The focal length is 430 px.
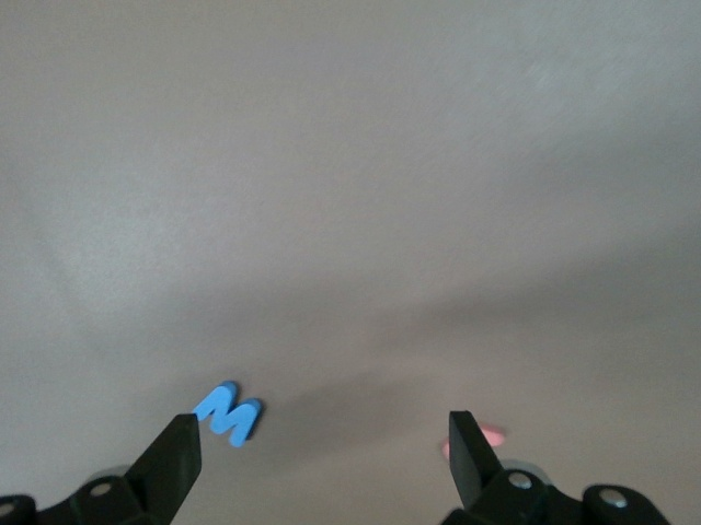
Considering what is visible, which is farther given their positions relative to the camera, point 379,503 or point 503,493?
point 379,503

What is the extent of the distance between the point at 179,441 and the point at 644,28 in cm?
29.0

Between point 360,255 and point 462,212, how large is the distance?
2.51 inches

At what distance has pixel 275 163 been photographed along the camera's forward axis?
247 mm

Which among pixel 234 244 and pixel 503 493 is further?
pixel 234 244

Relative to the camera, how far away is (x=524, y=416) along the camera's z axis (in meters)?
0.258

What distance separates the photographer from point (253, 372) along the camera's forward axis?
0.268m

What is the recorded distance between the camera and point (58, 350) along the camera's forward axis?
277 millimetres

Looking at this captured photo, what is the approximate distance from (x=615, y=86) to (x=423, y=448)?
0.779 feet

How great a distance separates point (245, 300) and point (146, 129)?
4.64 inches

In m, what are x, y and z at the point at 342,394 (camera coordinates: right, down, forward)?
(-0.007, 0.082, 0.265)

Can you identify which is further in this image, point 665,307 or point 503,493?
point 665,307

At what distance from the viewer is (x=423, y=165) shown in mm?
241

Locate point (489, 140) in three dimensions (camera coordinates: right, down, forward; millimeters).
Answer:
(76, -69, 236)

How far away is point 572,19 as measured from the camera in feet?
0.734

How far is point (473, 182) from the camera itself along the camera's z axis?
24.0 cm

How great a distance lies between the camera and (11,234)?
26.8cm
